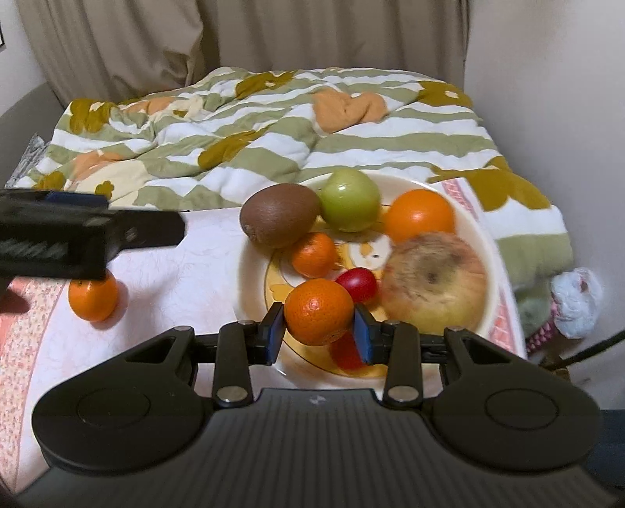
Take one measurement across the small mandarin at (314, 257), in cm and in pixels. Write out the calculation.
True size ≈ 3.7 cm
Endpoints: (295, 272), (334, 243)
Size in the image = √((334 - 295)² + (272 - 243)²) = 49 px
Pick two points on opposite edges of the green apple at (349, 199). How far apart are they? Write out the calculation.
True size ≈ 5.5 cm
Endpoints: (343, 168), (356, 232)
Size in the image = √((356 - 343)² + (232 - 168)²) = 65 px
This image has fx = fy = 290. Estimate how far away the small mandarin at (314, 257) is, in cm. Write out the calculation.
Distance from the camera = focal length · true size / size in the image = 290 · 3.7 / 49 = 21.9 cm
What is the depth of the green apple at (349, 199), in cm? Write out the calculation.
Distance from the camera = focal length · true size / size in the image = 290 · 5.5 / 65 = 24.5 cm
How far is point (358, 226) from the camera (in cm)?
23.6
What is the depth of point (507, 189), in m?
0.39
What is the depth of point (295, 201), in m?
0.21
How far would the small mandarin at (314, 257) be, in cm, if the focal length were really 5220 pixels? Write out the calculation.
Distance from the camera = focal length · true size / size in the image = 5220 · 3.7 / 49 = 394.2 cm
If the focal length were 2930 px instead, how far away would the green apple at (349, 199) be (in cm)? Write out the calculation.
Distance from the camera = focal length · true size / size in the image = 2930 · 5.5 / 65 = 247.9 cm
